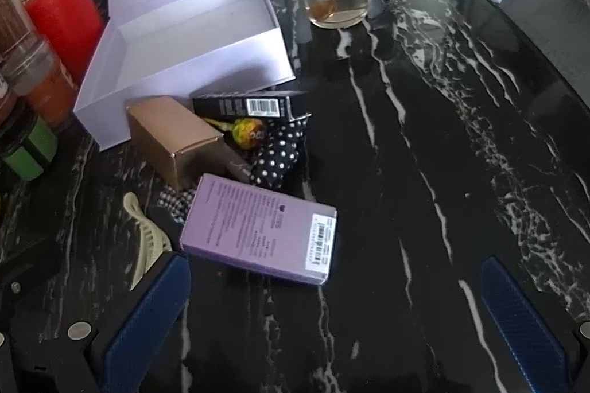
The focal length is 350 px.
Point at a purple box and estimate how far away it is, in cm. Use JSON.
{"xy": [271, 233], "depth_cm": 20.6}
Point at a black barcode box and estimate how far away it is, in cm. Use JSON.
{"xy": [268, 104], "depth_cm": 25.2}
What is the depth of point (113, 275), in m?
0.226
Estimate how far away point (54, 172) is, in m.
0.308
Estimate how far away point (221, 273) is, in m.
0.221
